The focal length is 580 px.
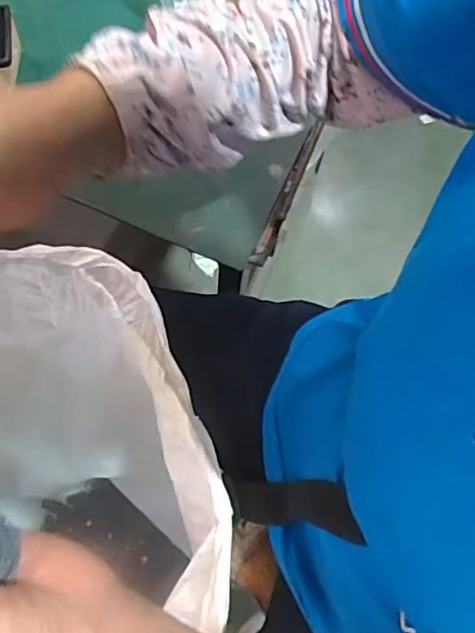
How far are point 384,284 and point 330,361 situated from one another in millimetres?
1273

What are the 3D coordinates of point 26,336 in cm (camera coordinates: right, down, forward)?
(-19.6, 1.7, 52.4)

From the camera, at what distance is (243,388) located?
0.583m

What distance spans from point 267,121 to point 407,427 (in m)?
0.192

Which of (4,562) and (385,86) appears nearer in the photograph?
(4,562)

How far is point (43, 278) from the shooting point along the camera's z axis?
1.508ft

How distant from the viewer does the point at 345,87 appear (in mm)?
346

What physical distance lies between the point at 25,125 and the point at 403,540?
11.40 inches

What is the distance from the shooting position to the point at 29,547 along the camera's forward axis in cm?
25.1

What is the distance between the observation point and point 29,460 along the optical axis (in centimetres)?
75.1

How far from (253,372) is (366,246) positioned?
1075 mm

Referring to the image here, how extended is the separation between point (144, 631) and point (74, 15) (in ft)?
1.982

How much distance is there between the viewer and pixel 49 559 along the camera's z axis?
0.814 ft

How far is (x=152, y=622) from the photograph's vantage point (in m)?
0.245

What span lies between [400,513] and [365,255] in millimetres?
1316

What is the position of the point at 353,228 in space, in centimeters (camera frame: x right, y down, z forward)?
(29.9, -23.4, 152.5)

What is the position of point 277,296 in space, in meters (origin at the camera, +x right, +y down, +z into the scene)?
(0.103, -0.057, 1.556)

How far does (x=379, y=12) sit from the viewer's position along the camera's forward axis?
288 millimetres

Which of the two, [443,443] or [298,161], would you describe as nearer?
[443,443]

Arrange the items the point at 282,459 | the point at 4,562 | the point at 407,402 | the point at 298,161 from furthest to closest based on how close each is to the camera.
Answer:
the point at 298,161 → the point at 282,459 → the point at 407,402 → the point at 4,562

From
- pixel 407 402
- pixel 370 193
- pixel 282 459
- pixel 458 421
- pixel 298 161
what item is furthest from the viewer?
pixel 370 193

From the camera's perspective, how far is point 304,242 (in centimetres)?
149.7
